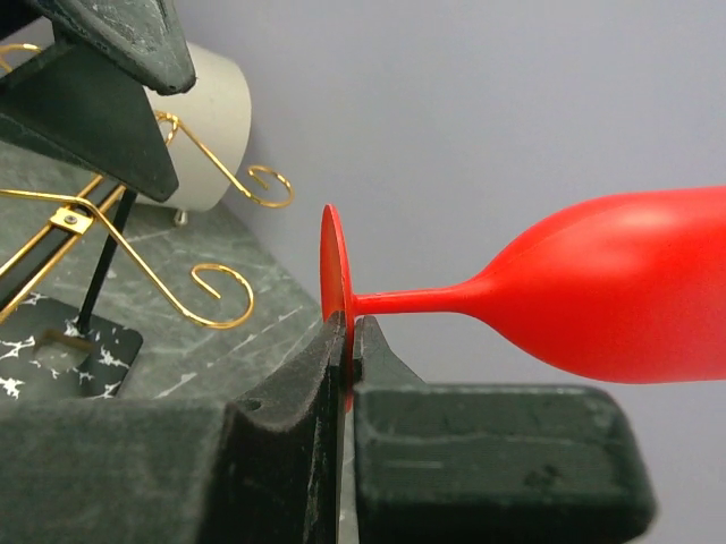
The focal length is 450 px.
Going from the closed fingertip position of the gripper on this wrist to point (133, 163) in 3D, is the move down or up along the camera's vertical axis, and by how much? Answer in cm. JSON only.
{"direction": "up", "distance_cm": 6.0}

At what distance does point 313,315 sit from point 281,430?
73.9 cm

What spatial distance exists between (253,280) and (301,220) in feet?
0.428

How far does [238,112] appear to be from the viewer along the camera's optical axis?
615mm

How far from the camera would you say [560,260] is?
0.160 metres

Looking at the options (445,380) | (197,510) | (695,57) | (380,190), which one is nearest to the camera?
(197,510)

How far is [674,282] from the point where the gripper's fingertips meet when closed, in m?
0.108

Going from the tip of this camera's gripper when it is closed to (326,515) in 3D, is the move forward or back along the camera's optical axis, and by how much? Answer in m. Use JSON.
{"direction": "back", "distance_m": 0.077}

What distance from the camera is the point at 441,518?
0.029 m

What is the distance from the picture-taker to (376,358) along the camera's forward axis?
102 millimetres

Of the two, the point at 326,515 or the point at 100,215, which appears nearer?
the point at 326,515

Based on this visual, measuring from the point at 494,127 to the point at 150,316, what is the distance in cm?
51.3

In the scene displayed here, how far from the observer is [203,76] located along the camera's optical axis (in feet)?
1.928

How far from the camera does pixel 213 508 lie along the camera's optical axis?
1.17 inches

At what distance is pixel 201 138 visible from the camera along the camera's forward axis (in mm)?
587

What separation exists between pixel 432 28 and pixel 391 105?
0.110 meters

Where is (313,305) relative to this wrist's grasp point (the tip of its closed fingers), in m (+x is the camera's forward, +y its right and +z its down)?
(0.640, -0.099, 0.048)

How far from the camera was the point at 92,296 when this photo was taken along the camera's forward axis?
480 mm

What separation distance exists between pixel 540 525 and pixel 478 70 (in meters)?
0.606

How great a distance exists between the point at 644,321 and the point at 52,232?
0.313 m

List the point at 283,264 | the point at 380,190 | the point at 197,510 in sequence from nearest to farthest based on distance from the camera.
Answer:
the point at 197,510 → the point at 380,190 → the point at 283,264

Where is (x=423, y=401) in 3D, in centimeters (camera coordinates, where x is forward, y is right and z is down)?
(3.4, 0.4, 1.0)

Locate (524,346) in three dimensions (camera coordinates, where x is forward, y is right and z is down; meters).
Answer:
(0.173, 0.059, 0.030)

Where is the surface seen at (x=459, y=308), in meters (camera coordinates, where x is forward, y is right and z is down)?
(0.172, 0.034, 0.015)

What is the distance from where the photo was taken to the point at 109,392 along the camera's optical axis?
18.75 inches

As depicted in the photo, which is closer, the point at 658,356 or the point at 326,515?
the point at 326,515

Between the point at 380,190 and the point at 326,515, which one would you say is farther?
the point at 380,190
